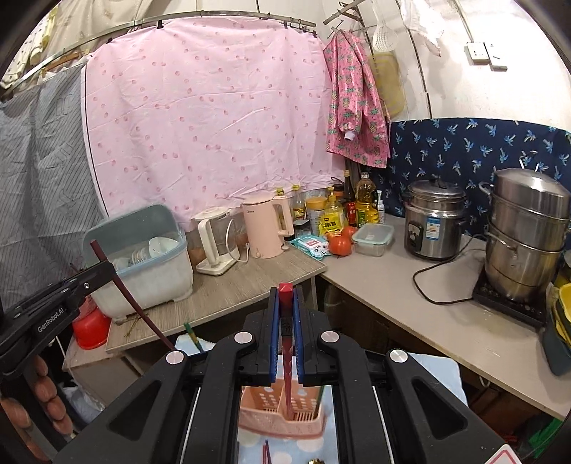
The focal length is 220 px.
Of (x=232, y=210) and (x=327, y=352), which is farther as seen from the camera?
(x=232, y=210)

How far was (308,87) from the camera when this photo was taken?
94.9cm

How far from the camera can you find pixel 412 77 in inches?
29.48

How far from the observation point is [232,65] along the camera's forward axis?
729mm

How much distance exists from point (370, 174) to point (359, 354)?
4.209 ft

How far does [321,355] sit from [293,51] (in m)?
1.282

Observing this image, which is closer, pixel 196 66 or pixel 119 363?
pixel 119 363

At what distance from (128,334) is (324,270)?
70.3cm

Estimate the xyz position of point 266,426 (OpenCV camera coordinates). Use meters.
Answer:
(-0.035, 0.320, 0.280)

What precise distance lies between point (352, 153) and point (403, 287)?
2.354 feet

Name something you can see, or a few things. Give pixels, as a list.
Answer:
- red chopstick (286,386)
- green chopstick (193,336)

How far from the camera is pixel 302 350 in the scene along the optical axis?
0.073 meters

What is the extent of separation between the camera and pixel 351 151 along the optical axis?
1.020 meters

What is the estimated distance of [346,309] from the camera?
0.925 m

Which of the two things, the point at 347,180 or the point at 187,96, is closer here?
the point at 187,96

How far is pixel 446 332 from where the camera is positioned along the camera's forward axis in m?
0.408

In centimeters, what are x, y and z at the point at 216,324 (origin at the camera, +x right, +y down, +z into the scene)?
(-27.6, 32.8, 78.9)

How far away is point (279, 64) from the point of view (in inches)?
32.89
